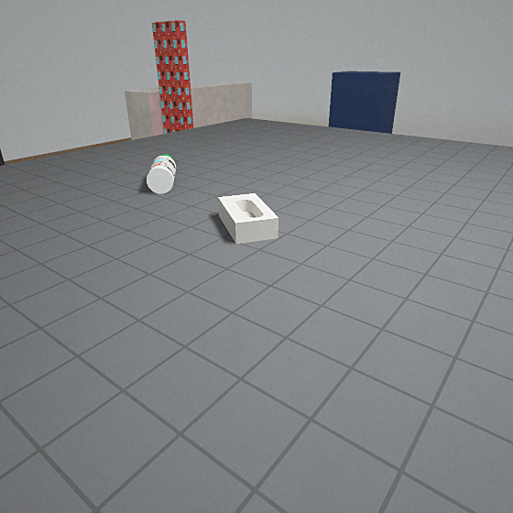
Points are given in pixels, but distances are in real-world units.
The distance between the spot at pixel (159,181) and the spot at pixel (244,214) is 22.3 cm.
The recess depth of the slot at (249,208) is 1.7 cm.
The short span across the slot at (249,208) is 2.3 cm.
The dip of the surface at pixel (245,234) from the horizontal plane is 90 deg.
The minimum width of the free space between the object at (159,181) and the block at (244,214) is 13.3 cm.
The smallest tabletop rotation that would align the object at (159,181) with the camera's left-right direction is 83 deg.
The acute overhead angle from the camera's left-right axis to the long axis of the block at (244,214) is 73 deg.
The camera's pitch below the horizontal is 27 deg.
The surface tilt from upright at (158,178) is 0 deg.
